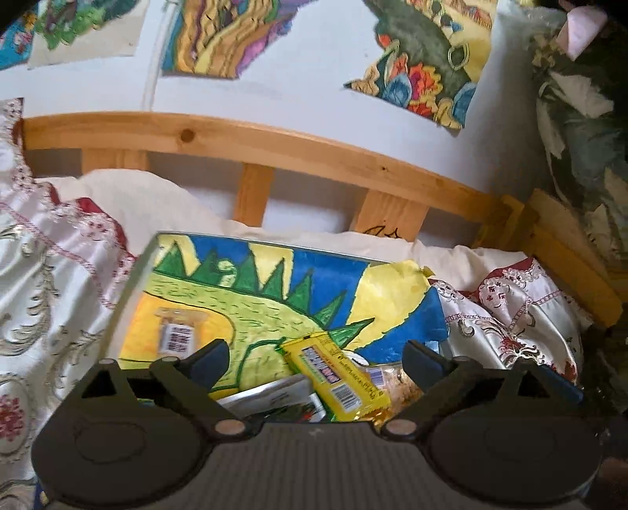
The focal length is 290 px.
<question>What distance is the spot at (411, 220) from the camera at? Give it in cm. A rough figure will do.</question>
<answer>47 cm</answer>
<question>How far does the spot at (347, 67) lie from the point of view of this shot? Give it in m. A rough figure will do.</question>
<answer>0.37 m</answer>
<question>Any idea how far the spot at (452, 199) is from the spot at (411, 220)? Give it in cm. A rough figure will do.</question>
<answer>9 cm</answer>
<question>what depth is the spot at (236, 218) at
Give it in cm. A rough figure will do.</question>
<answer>42 cm</answer>
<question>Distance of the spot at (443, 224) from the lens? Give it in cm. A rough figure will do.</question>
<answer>50 cm</answer>
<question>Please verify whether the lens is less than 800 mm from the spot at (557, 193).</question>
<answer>yes</answer>
